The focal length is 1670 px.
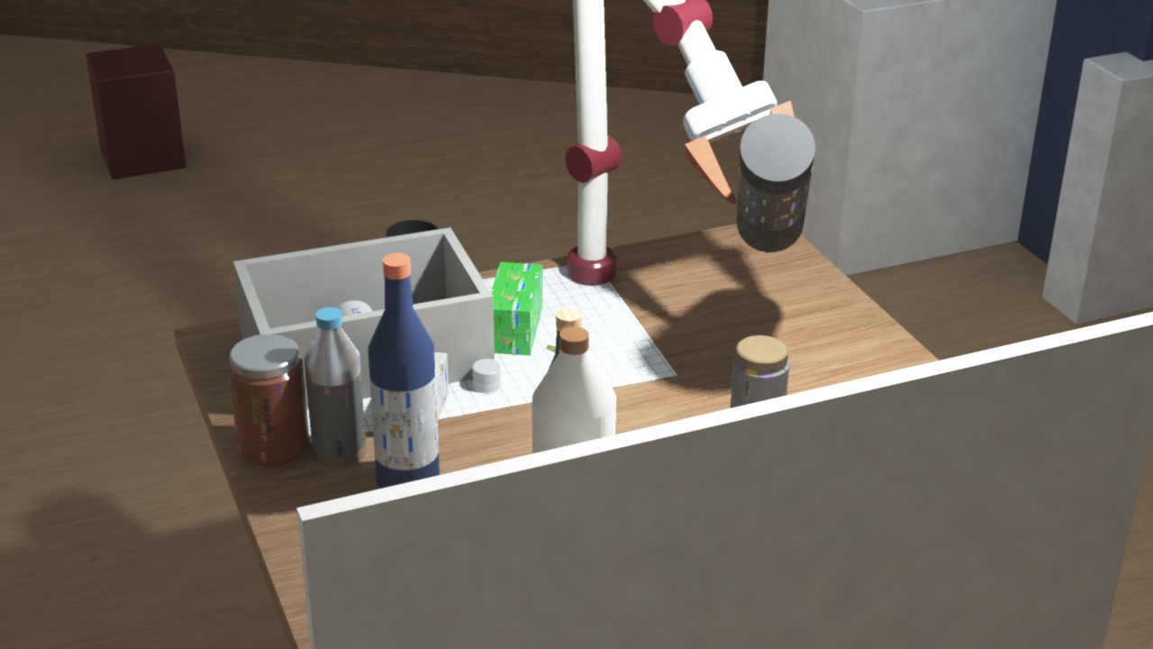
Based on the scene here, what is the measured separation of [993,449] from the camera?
1.794 meters

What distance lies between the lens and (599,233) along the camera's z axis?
7.840 feet

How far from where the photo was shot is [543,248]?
13.696ft

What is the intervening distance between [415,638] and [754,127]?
75.2cm

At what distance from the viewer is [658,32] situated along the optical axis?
2216mm

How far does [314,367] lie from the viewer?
1.965 meters

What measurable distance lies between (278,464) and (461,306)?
30.9 cm

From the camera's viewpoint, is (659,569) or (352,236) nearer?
(659,569)

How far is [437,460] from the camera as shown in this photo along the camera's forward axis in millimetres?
1991

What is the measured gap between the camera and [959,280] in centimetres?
405.1

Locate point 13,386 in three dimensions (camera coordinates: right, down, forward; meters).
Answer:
(-1.219, 0.134, 3.620)

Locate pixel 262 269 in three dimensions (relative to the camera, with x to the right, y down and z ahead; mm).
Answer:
(-419, -73, 2230)

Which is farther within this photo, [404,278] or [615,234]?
[615,234]

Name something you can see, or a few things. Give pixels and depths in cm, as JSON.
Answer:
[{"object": "cylinder", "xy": [486, 376], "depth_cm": 216.0}]

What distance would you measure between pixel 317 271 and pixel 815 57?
1.991 meters

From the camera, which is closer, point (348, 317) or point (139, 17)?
point (348, 317)

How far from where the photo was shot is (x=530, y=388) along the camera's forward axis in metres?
2.186

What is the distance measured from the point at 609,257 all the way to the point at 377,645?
0.947 meters
